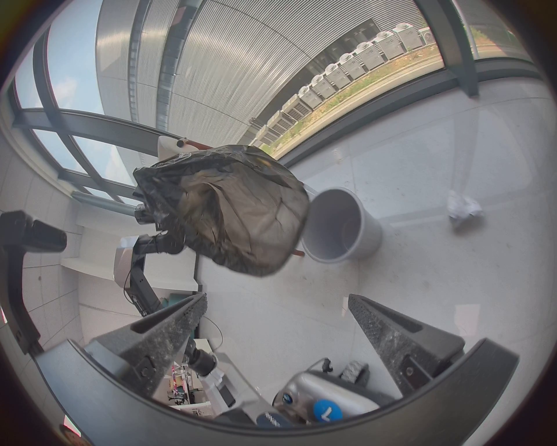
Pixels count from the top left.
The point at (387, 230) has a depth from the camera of 47.2 cm.
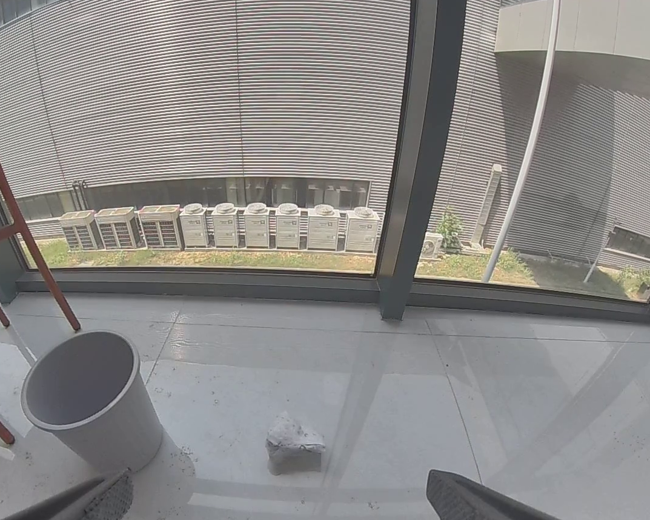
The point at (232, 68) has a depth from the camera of 75.2 cm.
